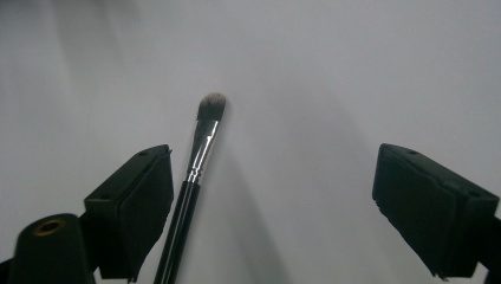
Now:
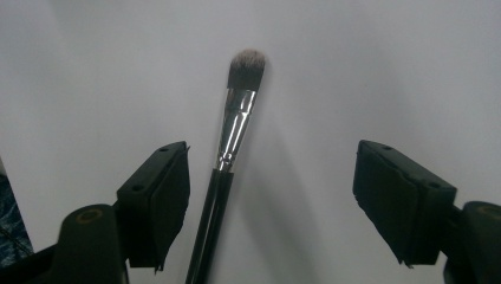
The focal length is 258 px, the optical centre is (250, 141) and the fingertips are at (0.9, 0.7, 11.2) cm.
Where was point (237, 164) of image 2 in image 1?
[203, 178]
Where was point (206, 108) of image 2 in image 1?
[178, 135]
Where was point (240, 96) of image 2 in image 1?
[206, 125]
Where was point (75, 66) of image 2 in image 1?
[72, 106]
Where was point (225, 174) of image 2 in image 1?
[193, 186]
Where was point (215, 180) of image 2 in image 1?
[184, 191]
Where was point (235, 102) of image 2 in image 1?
[202, 129]
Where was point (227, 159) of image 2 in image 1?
[195, 172]
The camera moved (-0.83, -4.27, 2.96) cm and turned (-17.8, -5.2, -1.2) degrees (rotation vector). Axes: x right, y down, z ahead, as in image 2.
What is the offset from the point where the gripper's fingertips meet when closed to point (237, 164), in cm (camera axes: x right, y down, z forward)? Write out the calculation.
Same point in image 1: (203, 178)
Lens distortion: small
Corrected for the turn = (203, 178) rotated by (17.8, 5.2, 1.2) degrees = (227, 96)
Shift in y = 96 - 164 = -68 px
Pixels from centre = 96 - 141 = -45 px
Depth = (focal length * move down - pixels from centre * move ahead) / shift = (258 * (-4.27) - (-45) * 2.96) / (-68) = (-1101.66 - (-133.2)) / (-68) = -968.46 / (-68) = 14.2 cm
Right of the camera = (x - centre x) * depth / focal length = (237 - 250) * 14.2 / 258 = -0.7 cm
Down from the camera = (y - centre y) * depth / focal length = (164 - 141) * 14.2 / 258 = 1.3 cm
From the fingertips = (right, down, depth) - fingertips = (-0.7, 1.3, 14.2) - (0.9, 0.7, 11.2) = (-1.6, 0.6, 3.0) cm
Would closing now pinch that exact spot? no
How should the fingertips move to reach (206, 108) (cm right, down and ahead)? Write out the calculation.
Same point in image 1: (178, 135)
Lens distortion: small
Corrected for the turn = (178, 135) rotated by (17.8, 5.2, 1.2) degrees = (200, 51)
Shift in y = 51 - 108 = -57 px
Pixels from centre = 51 - 141 = -90 px
Depth = (focal length * move down - pixels from centre * move ahead) / shift = (258 * (-4.27) - (-90) * 2.96) / (-57) = (-1101.66 - (-266.4)) / (-57) = -835.26 / (-57) = 14.7 cm
Right of the camera = (x - centre x) * depth / focal length = (206 - 250) * 14.7 / 258 = -2.5 cm
Down from the camera = (y - centre y) * depth / focal length = (108 - 141) * 14.7 / 258 = -1.9 cm
From the fingertips = (right, down, depth) - fingertips = (-2.5, -1.9, 14.7) - (0.9, 0.7, 11.2) = (-3.4, -2.6, 3.5) cm
Would closing now pinch that exact spot? no
